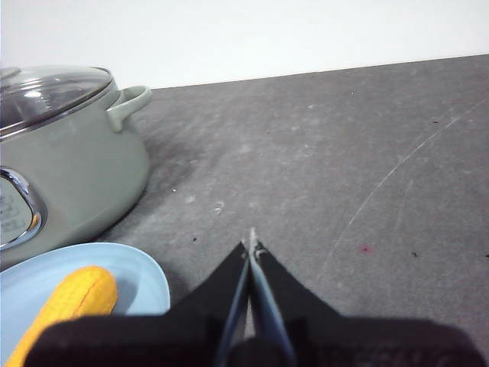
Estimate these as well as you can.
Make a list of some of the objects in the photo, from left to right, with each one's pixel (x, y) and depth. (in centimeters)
- yellow corn cob: [92, 290], 25.2 cm
- light blue plate: [143, 287], 28.5 cm

